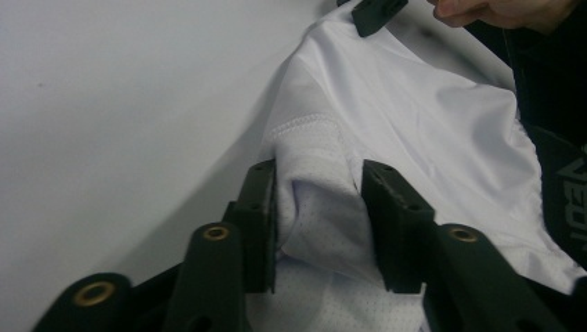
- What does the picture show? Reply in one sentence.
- A dark gripper is holding a piece of white fabric over a pale surface, with part of a person's hand at the top right.
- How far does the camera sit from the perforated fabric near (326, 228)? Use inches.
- approximately 3.3 inches
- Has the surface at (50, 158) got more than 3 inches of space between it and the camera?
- yes
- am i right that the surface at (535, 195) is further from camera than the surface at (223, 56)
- yes
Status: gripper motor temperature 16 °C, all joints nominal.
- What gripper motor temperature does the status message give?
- 16 °C
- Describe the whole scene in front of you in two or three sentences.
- White fabric, with tiny holes in some areas and a stitched seam, is bunched between the two dark jaws of your gripper. It spreads out over a plain pale surface. At the upper right there is part of a person's hand, a dark object touching the far end of the fabric, and something black with grey lettering.
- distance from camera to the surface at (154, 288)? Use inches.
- approximately 2.4 inches
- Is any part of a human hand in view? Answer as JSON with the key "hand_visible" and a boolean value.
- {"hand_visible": true}
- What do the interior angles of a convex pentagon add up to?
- They add up to 540 degrees.
